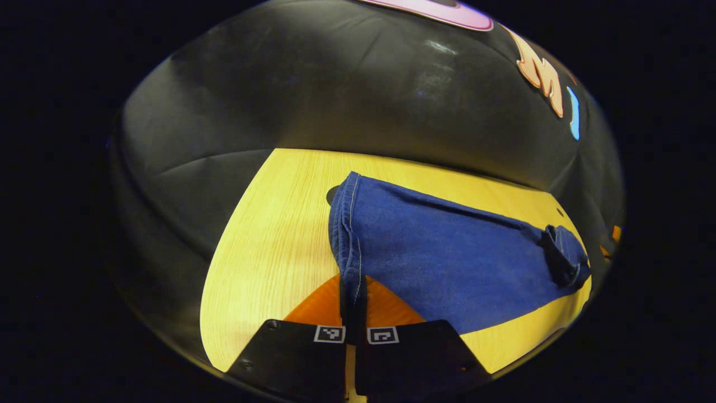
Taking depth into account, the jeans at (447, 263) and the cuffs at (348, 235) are 12.0 cm apart.
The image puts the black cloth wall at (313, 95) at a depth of 22.4 cm.
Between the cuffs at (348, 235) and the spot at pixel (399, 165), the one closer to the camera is the cuffs at (348, 235).
